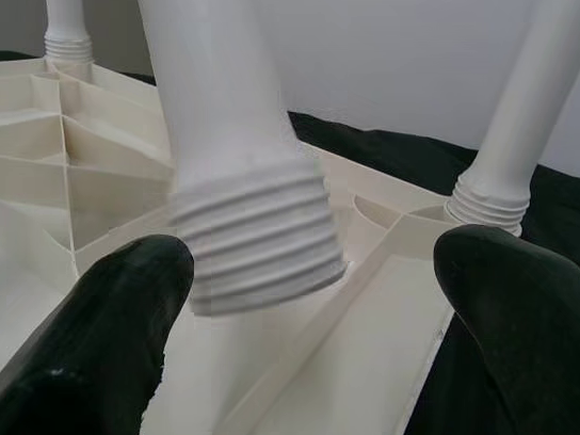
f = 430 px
[INFO] depth to the spot at column 547, row 425: 6.5 cm.
[INFO] depth at the spot at column 399, row 405: 17.0 cm.
[INFO] the spot at column 351, row 385 or the spot at column 560, row 261 in front: The spot at column 560, row 261.
[INFO] the spot at column 70, row 266 camera depth: 19.1 cm.
[INFO] depth at the spot at column 380, row 37: 45.6 cm.
[INFO] the spot at column 300, row 412 depth from viewpoint: 16.7 cm.
[INFO] distance the spot at column 351, row 385 to the spot at column 380, row 37: 38.7 cm.
